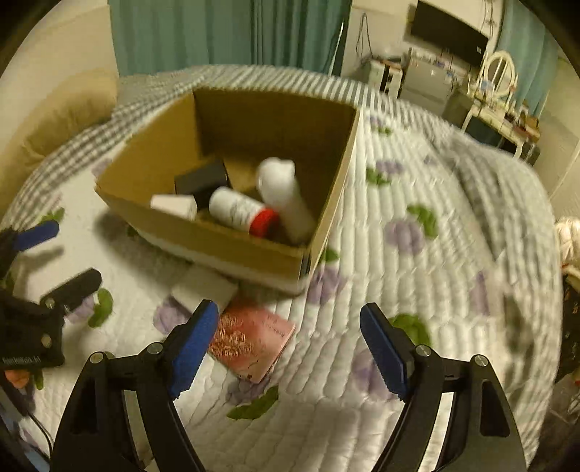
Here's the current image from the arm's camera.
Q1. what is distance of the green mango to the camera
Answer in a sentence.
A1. This photo doesn't show any green mango.

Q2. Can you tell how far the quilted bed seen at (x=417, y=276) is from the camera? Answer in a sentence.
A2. The camera is separated from the quilted bed seen at (x=417, y=276) by 17.4 centimeters.

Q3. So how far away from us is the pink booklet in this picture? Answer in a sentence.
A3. The scene depth at the pink booklet is 18.8 centimeters.

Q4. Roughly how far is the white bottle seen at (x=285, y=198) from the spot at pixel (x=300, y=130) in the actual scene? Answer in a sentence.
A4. The vector from the white bottle seen at (x=285, y=198) to the spot at pixel (x=300, y=130) has a length of 9.9 centimeters.

